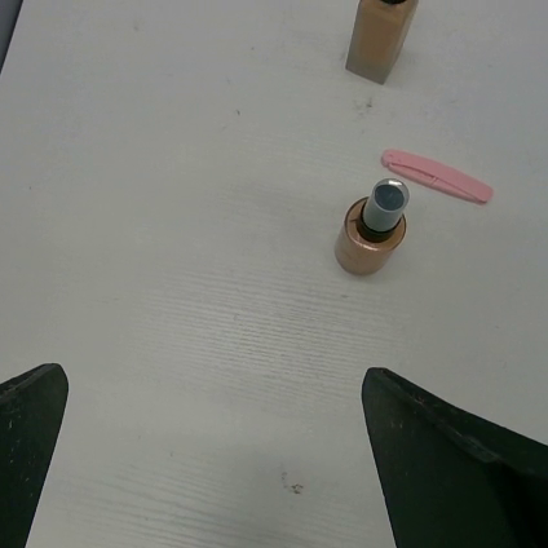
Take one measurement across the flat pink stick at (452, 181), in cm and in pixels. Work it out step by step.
Actual span: about 7.9 cm
Opposite edges: (383, 156), (491, 196)
Apparent span = sqrt((491 - 383)^2 + (196 - 156)^2) = 115 px
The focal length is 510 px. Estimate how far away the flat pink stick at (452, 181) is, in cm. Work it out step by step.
Depth = focal length * actual span / apparent span = 510 * 7.9 / 115 = 35.0 cm
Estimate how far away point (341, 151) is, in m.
0.36
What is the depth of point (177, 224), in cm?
36.0
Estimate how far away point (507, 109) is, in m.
0.36
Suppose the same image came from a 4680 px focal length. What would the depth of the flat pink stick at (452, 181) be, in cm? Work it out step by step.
Depth = focal length * actual span / apparent span = 4680 * 7.9 / 115 = 321.5 cm
